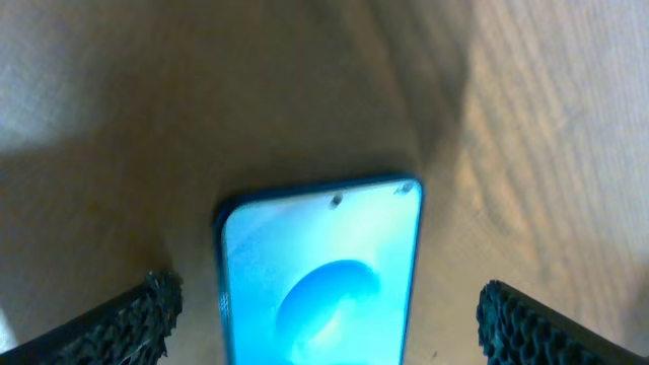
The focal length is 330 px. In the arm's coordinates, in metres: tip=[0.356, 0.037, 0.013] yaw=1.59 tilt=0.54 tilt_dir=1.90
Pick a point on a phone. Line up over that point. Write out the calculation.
Phone: at (316, 242)
Going straight down, the gripper lands at: (303, 276)
Error right in the picture ≈ 0.005 m
Error up in the picture ≈ 0.012 m
Picture right, in the arm's axes = (cos(yaw), sin(yaw)) = (cos(1.59), sin(1.59)) = (-0.019, 1.000)
Picture up, in the arm's axes = (-sin(yaw), cos(yaw)) = (-1.000, -0.019)
Move = error right * picture right + error up * picture up = 0.005 * (-0.019, 1.000) + 0.012 * (-1.000, -0.019) = (-0.012, 0.005) m
Goal = tip + move = (0.356, 0.037) + (-0.012, 0.005) = (0.344, 0.042) m
Length of the move = sqrt((-0.012)^2 + 0.005^2) = 0.013 m
Lined up before moving (within 0.02 m)? 0.013 < 0.02, so yes
